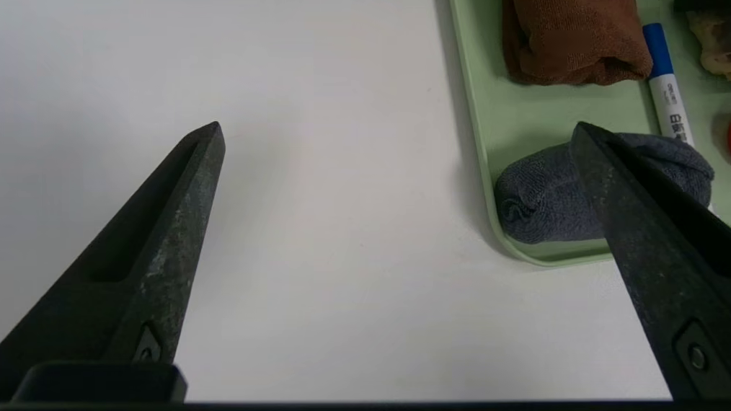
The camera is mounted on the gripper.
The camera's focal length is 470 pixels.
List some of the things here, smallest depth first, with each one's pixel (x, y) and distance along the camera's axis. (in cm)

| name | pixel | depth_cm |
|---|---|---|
| dark gray cloth | [540, 197] | 24.0 |
| blue white marker | [672, 115] | 30.6 |

